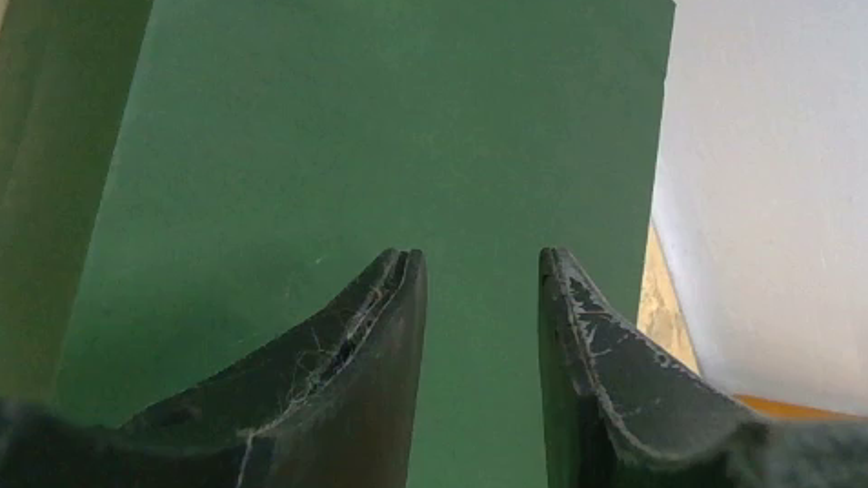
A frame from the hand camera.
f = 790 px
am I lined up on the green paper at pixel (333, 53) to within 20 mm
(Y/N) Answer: N
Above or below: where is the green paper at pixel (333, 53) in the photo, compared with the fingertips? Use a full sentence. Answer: The green paper at pixel (333, 53) appears above the fingertips in the photo.
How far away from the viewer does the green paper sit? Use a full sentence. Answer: The distance between the lens and the green paper is 200 mm.
